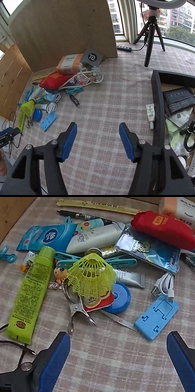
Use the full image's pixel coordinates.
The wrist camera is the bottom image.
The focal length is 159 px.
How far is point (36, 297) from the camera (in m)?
0.201
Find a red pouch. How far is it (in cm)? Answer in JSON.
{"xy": [164, 229], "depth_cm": 21.0}
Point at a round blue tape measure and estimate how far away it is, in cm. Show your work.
Pixel: (120, 297)
Edges: (112, 314), (125, 285)
Span in the image = sqrt((125 - 112)^2 + (314 - 285)^2) = 32 px
Actual span: about 4.4 cm
Depth = focal length * actual span / span in the image = 159 * 4.4 / 32 = 21.9 cm
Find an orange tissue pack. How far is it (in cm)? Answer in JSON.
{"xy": [184, 211], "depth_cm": 26.2}
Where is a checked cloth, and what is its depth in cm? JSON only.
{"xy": [121, 374], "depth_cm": 18.6}
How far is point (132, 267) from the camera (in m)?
0.250
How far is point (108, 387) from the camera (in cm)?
17.7
